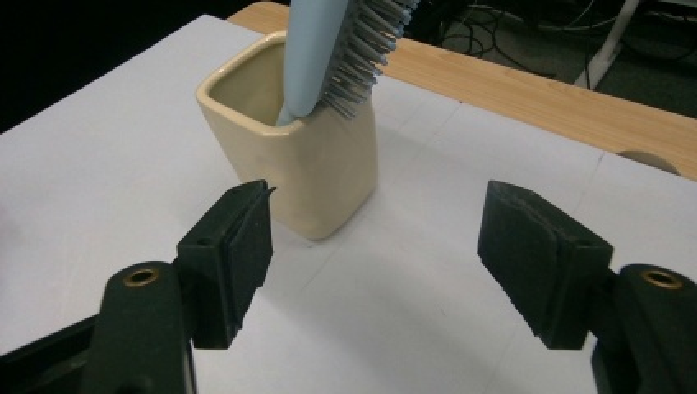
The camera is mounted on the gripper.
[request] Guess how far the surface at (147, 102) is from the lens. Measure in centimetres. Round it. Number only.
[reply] 39
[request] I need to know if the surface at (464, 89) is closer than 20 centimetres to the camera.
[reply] no
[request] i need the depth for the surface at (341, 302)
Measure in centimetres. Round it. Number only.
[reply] 23
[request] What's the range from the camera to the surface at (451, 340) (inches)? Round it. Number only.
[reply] 8
